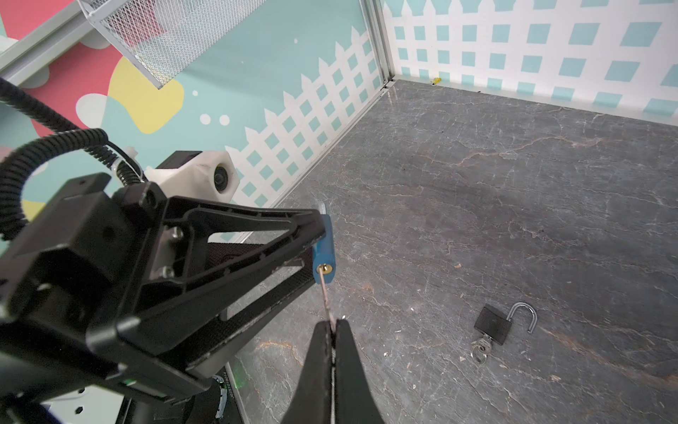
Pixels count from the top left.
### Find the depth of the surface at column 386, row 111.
Roughly 605 mm.

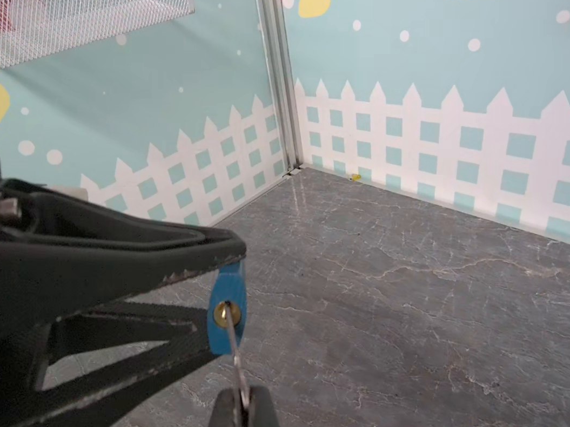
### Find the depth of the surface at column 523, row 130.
Roughly 502 mm.

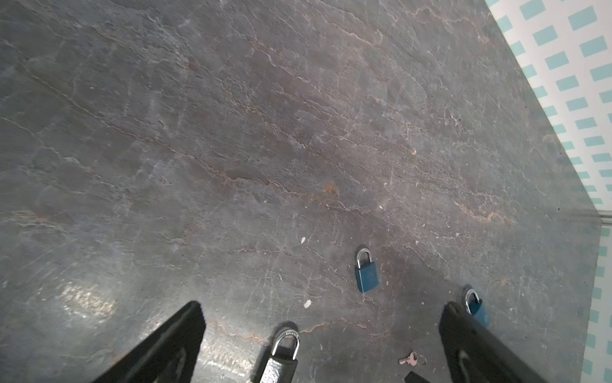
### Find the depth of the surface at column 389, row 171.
Roughly 293 mm.

